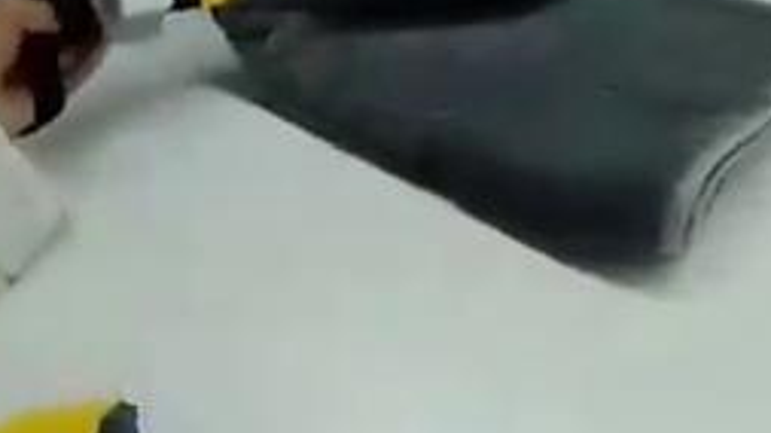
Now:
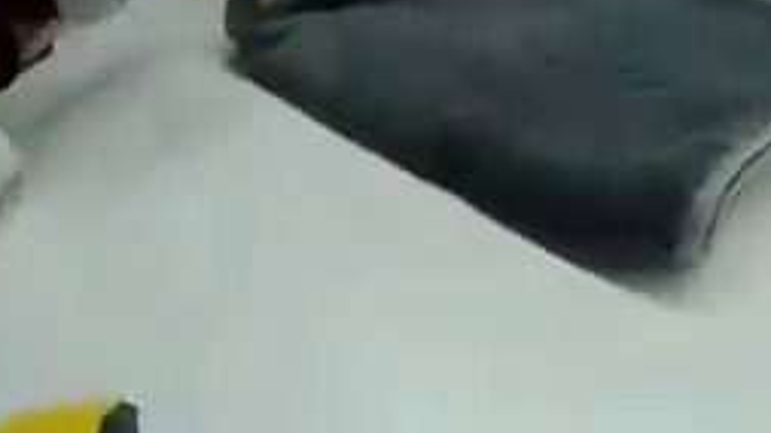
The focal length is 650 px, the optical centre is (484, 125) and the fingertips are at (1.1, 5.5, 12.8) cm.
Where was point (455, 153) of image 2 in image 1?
[436, 152]
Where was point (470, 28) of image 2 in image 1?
[459, 35]
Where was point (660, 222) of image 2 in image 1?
[641, 217]
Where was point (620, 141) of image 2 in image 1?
[602, 141]
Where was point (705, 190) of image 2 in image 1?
[684, 184]
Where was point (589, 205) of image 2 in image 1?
[571, 201]
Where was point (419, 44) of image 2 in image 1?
[407, 51]
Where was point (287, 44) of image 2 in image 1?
[273, 50]
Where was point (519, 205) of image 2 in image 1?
[498, 201]
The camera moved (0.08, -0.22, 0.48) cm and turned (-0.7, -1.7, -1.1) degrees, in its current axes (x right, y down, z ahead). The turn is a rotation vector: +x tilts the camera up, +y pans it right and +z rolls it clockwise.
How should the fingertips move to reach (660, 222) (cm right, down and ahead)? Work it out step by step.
Match in image 1: (641, 217)
Lens distortion: small
With the camera's turn undone = (641, 217) rotated by (0.7, 1.7, 1.1) degrees = (660, 213)
Disparity in y = 213 - 222 = -9 px, too small to triangulate
Depth by eye ~ 20.3 cm
Right of the camera ~ 5.7 cm
Down from the camera ~ 3.1 cm
From the fingertips = (right, down, depth) - fingertips = (5.7, 3.1, 20.3) - (1.1, 5.5, 12.8) = (4.6, -2.4, 7.5) cm
Would closing now pinch that exact spot? no
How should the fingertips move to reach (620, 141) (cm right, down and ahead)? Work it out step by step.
Match in image 1: (602, 141)
Lens distortion: small
With the camera's turn undone = (602, 141) rotated by (0.7, 1.7, 1.1) degrees = (622, 136)
Disparity in y = 136 - 141 = -5 px, too small to triangulate
Depth by eye ~ 23.3 cm
Right of the camera = (x - centre x) * depth / focal length = (620 - 484) * 23.3 / 650 = 4.9 cm
Down from the camera = (y - centre y) * depth / focal length = (141 - 125) * 23.3 / 650 = 0.6 cm
From the fingertips = (right, down, depth) - fingertips = (4.9, 0.6, 23.3) - (1.1, 5.5, 12.8) = (3.8, -4.9, 10.5) cm
Would closing now pinch that exact spot? no
